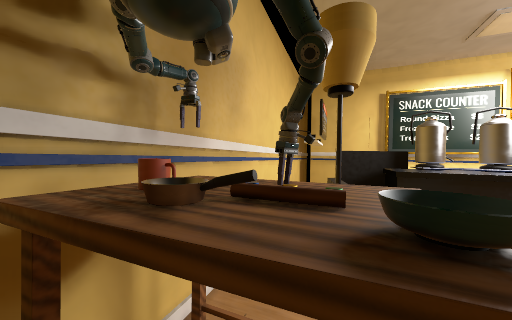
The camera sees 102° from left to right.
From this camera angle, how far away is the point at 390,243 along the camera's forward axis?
0.818 feet

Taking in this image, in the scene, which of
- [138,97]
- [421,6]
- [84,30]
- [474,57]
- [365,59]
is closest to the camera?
[84,30]

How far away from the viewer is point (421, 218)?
23.1 centimetres

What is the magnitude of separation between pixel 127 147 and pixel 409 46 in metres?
4.009

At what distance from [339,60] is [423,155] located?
79.97 inches

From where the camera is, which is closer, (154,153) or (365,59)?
(154,153)

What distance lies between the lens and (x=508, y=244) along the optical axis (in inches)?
7.86

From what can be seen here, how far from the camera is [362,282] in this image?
0.172 m

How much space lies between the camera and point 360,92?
4062mm

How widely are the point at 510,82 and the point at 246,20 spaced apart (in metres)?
4.275

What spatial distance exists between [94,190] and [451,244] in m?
0.759

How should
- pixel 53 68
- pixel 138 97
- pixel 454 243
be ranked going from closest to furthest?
pixel 454 243, pixel 53 68, pixel 138 97

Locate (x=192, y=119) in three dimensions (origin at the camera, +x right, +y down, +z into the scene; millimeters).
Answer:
(-398, -254, 1303)

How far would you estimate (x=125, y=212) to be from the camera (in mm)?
364

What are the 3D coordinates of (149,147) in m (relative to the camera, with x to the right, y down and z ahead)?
(-0.521, -0.061, 1.016)

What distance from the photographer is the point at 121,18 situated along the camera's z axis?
24.23 inches

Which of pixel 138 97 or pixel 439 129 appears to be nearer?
pixel 138 97

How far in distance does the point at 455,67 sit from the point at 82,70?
16.450 feet

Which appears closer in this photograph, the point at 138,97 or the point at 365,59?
the point at 138,97

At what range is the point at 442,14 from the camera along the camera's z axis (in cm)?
244.1

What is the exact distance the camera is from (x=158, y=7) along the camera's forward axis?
1.449 ft

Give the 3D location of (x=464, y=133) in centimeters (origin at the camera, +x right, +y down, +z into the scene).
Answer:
(343.2, -43.6, 341.9)

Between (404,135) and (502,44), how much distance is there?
171.4 cm
